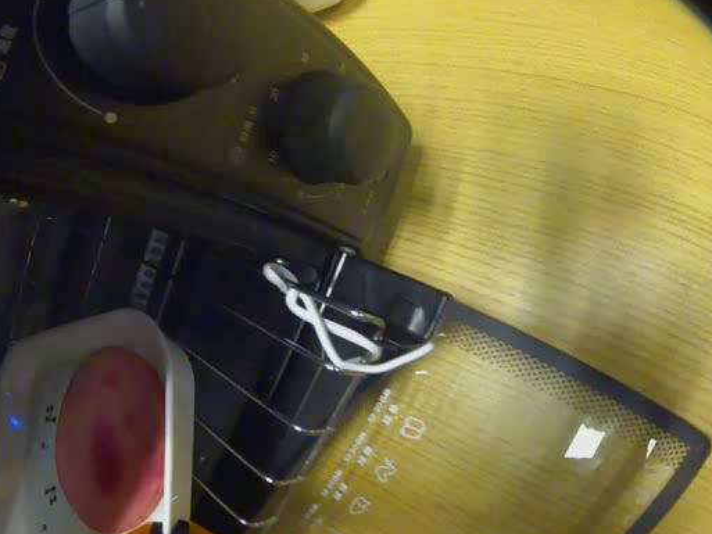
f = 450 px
The estimated depth of the spot at pixel (454,322) from the camera is 7.1in.
The estimated distance from the spot at pixel (454,322) to the spot at pixel (356,411) is 2.4in.
From the lens, the spot at pixel (494,518) is about 5.8in away.
Comparing the spot at pixel (185,169) with the spot at pixel (356,411), the object at greater depth is the spot at pixel (356,411).
In terms of distance to the camera, between the spot at pixel (158,143) and the spot at pixel (486,225) the larger belongs to the spot at pixel (486,225).
The camera sees the spot at pixel (154,164) at a depth of 3.5in.
